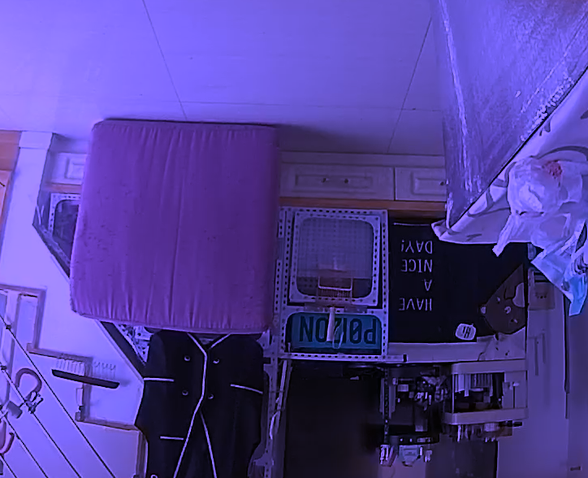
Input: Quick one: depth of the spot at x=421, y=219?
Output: 2.45 metres
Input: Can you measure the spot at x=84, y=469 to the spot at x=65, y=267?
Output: 0.81 metres
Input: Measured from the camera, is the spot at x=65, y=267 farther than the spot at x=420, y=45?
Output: yes
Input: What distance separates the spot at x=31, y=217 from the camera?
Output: 2.35 metres
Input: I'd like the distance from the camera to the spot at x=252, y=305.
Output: 2.10 metres
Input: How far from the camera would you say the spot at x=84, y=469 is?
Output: 2.13 metres
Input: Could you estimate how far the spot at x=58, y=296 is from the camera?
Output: 2.27 metres
